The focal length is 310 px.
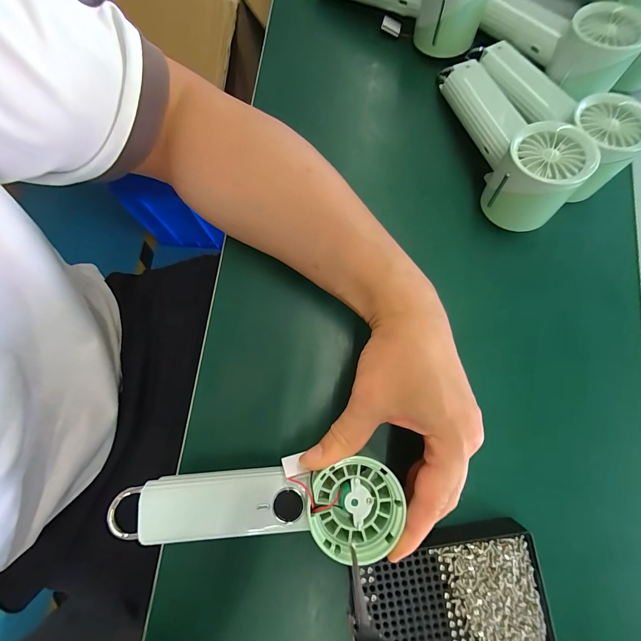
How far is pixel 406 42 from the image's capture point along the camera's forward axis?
0.331 metres

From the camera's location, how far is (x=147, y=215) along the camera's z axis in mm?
881

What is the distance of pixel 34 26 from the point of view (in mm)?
165

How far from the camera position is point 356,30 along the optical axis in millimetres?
335

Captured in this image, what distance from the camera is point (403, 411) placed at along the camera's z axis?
184mm

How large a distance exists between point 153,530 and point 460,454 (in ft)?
0.667

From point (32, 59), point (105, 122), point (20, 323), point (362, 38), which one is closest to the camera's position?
point (32, 59)

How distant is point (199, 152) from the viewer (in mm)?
215

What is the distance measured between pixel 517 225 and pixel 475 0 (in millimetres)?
202

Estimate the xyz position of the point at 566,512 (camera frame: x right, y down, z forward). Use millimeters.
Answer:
(230, 179, 288)

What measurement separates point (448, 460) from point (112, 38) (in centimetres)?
33.3

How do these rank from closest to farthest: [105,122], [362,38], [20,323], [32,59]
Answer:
[32,59] < [105,122] < [20,323] < [362,38]

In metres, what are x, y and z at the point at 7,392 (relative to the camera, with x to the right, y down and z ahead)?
(-0.246, 0.057, 0.241)

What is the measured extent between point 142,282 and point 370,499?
40.6cm

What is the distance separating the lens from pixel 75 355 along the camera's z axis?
0.275m

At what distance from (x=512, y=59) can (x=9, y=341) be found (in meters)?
0.503

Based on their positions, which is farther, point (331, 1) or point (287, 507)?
point (331, 1)

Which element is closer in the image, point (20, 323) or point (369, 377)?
point (369, 377)

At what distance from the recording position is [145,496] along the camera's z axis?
0.209m

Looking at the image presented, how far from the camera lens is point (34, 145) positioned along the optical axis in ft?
0.609

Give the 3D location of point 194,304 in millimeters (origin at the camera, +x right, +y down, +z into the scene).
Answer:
(-186, -23, 454)

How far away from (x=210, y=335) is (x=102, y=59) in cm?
19.7

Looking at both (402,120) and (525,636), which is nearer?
(525,636)
